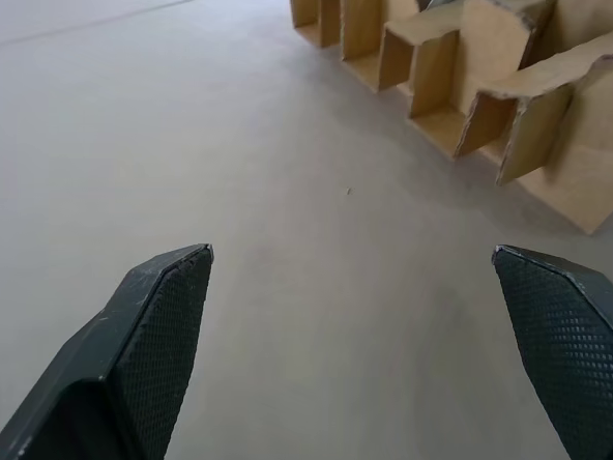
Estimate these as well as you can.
[request] how much farther is the spot at pixel column 265, row 172 compared to the spot at pixel column 534, row 259
Report lengths in meters. Format: JSON
[reply] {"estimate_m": 0.063}
[request] Need to know how much deeper the spot at pixel column 566, row 29 is than the spot at pixel column 528, row 270. Report lengths in meters. Format: JSON
[reply] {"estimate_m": 0.063}
[request] How far into the scene is the spot at pixel column 390, row 426, counting from the camera in meters? Format: JSON
[reply] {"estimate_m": 0.093}
[request] Compute the norm of the vector from the spot at pixel column 265, row 172 to the spot at pixel column 133, row 343. Report lengths in meters. Format: JSON
[reply] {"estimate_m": 0.094}
[request] does the camera sit more than 0.03m from the spot at pixel column 163, row 441
Format: JSON
[reply] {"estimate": true}
